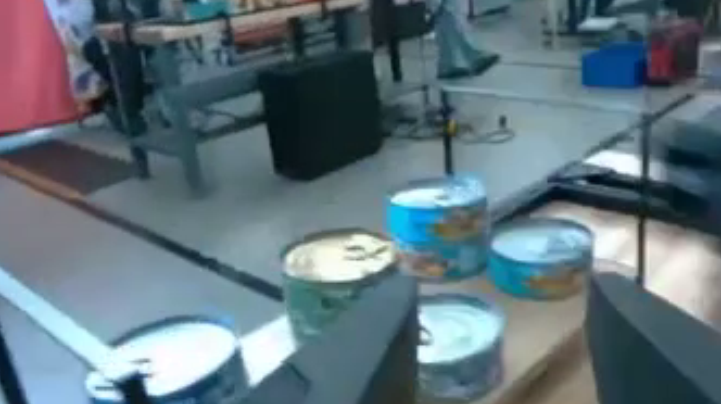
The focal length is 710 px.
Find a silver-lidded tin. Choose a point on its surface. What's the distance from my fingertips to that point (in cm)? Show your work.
Where the fingertips would meet: at (512, 310), depth ≈ 11.0 cm
Silver-lidded tin: at (339, 259), depth ≈ 50.0 cm
Forward = object depth - fingertip depth = 50.0 - 11.0 = 39.0 cm
Right of the fingertips ≈ -8.6 cm
Down from the fingertips ≈ 3.2 cm
Straight-line distance = √(forward² + right² + down²) = √(39.0² + (-8.6)² + 3.2²) = 40.1 cm
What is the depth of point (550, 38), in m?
5.460
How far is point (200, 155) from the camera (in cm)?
428.9
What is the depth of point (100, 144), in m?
4.757
